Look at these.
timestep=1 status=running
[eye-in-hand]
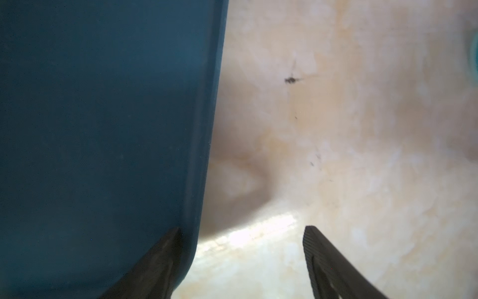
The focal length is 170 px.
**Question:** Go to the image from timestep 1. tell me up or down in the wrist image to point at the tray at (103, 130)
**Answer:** up

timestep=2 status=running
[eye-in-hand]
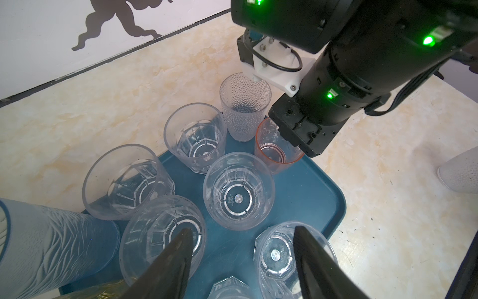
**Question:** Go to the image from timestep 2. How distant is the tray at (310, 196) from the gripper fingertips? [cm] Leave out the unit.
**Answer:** 22.5

